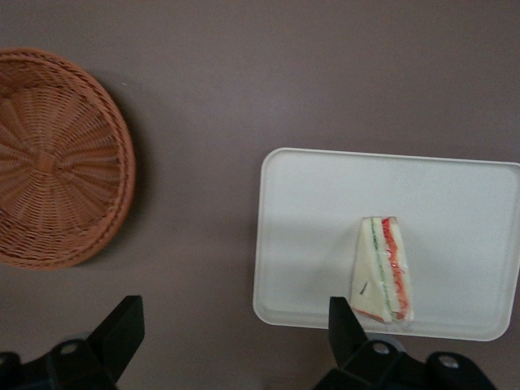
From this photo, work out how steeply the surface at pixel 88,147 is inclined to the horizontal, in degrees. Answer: 1
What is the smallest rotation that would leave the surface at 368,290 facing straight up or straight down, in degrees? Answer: 81
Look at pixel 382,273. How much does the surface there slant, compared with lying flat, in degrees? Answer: 46
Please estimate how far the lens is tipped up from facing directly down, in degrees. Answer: 8
